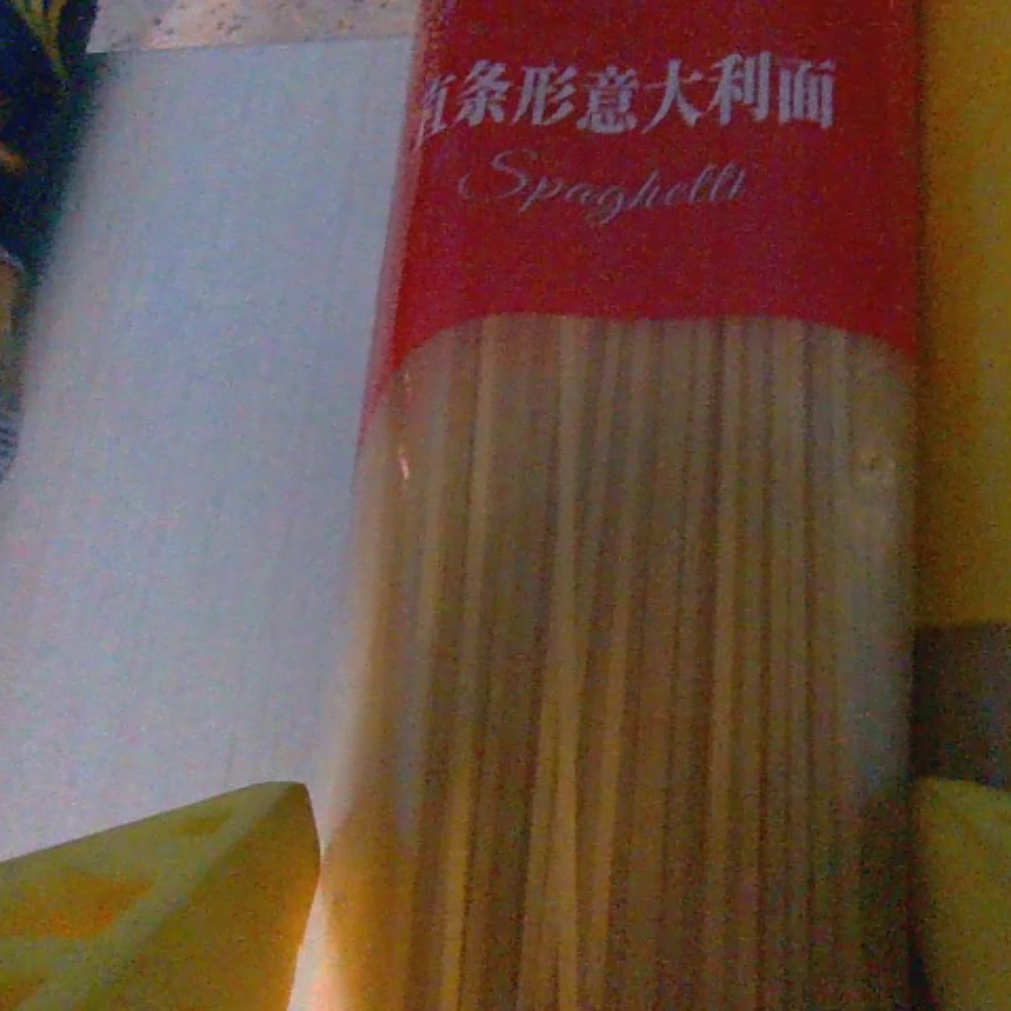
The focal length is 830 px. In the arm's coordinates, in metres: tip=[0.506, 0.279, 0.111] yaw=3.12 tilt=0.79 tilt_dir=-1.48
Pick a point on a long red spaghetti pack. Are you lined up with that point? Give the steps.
Long red spaghetti pack: at (635, 529)
Going straight down, the gripper lands at: (607, 820)
Gap right in the image ~ 0.003 m
Gap up in the image ~ 0.033 m
Image right, in the arm's axes = (cos(yaw), sin(yaw)) = (cos(3.12), sin(3.12)) = (-1.000, 0.022)
Image up, in the arm's axes = (-sin(yaw), cos(yaw)) = (-0.022, -1.000)
Move = gap right * image right + gap up * image up = 0.003 * (-1.000, 0.022) + 0.033 * (-0.022, -1.000) = (-0.004, -0.033) m
Target = tip + move = (0.506, 0.279) + (-0.004, -0.033) = (0.502, 0.246) m
Distance to move = sqrt((-0.004)**2 + (-0.033)**2) = 0.033 m
Lined up (within 0.02 m)? 0.033 >= 0.02, so no
